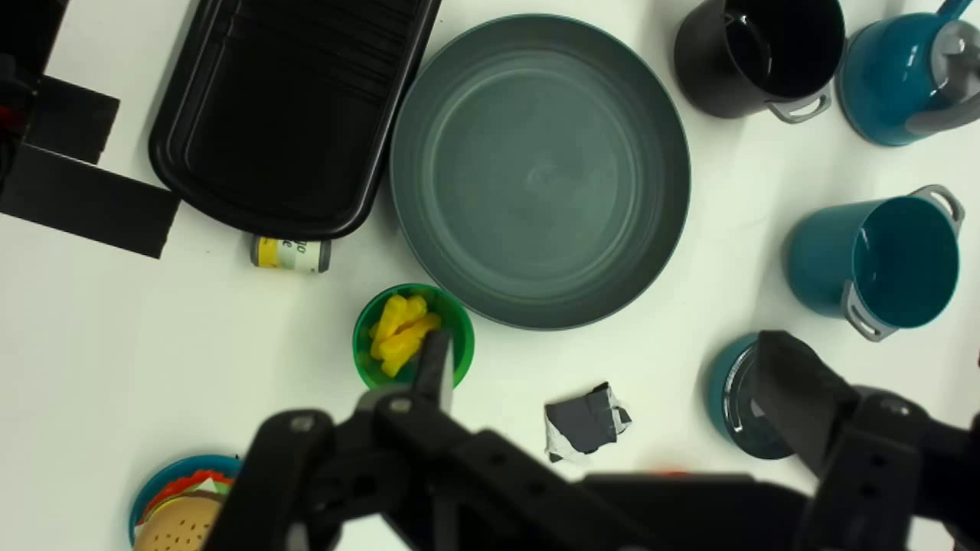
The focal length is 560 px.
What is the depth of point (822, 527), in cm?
7.4
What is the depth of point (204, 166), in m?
0.41
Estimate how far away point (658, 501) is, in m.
0.09
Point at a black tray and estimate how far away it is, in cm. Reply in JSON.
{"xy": [268, 122], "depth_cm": 42.1}
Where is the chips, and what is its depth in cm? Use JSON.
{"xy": [393, 328], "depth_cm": 39.0}
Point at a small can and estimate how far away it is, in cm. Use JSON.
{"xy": [292, 253], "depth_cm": 40.6}
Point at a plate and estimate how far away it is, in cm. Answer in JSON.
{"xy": [537, 175], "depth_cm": 47.6}
